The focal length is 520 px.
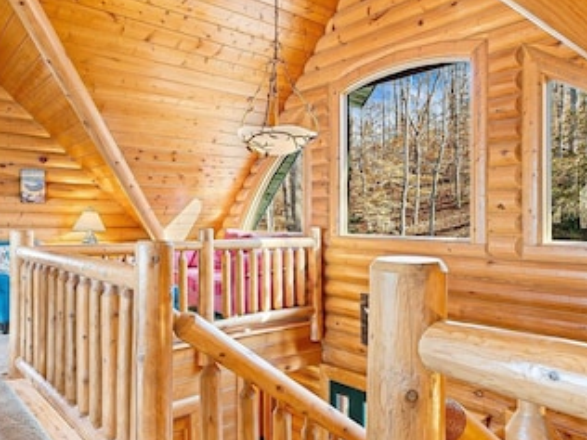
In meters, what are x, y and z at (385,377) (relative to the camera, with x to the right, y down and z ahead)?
(0.14, 0.24, 0.78)

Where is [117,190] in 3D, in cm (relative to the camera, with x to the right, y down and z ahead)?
(-195, -33, 585)

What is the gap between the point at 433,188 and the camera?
446cm

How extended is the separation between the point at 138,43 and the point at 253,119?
1.53 m

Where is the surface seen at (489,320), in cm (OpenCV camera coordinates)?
(148, 76, 387)

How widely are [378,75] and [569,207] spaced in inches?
80.9

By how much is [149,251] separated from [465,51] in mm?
3304

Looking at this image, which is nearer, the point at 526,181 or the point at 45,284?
the point at 45,284

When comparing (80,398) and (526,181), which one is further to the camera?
(526,181)

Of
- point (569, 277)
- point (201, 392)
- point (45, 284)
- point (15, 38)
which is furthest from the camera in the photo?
point (15, 38)

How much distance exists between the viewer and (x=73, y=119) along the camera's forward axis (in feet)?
16.4

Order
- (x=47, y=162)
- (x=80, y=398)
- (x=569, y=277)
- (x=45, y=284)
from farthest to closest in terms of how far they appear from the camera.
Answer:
1. (x=47, y=162)
2. (x=569, y=277)
3. (x=45, y=284)
4. (x=80, y=398)

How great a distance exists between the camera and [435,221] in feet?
14.5

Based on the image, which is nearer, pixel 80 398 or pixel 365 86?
pixel 80 398

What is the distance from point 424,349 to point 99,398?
1830mm

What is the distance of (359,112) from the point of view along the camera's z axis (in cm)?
502

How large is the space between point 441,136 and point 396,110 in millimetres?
530

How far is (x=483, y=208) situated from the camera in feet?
12.8

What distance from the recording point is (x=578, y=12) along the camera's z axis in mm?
1950

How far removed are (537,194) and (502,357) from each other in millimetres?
3306

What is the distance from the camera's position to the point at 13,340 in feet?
11.0

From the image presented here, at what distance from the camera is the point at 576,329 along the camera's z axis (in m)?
3.45

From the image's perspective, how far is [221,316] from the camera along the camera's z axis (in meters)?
4.45
